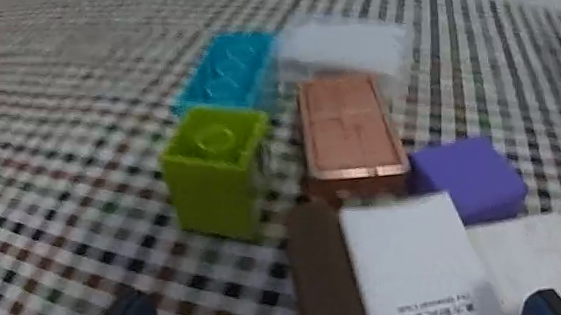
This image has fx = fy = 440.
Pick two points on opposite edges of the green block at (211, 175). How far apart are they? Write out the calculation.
Physical size ≈ 4.7 cm
Edges: (206, 232), (218, 107)
Apparent size = √((218 − 206)² + (232 − 107)²) = 126 px
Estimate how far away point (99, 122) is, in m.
0.21
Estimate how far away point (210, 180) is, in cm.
14.3
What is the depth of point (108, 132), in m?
0.21
